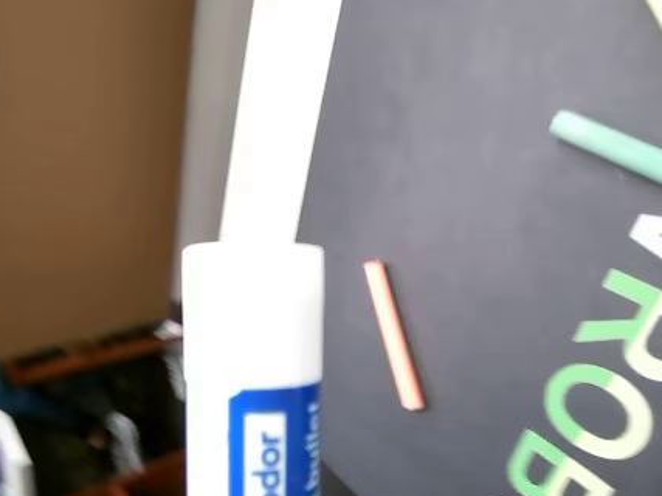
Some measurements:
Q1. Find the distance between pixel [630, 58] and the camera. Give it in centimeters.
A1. Roughly 21.2 cm

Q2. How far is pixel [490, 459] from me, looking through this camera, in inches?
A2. Roughly 10.7 in

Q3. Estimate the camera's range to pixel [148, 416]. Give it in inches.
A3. Roughly 90.2 in

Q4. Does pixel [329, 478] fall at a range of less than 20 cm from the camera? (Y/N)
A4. N

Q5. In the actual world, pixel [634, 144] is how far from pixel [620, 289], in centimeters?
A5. Roughly 5.4 cm

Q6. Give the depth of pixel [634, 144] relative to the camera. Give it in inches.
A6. Roughly 8.1 in

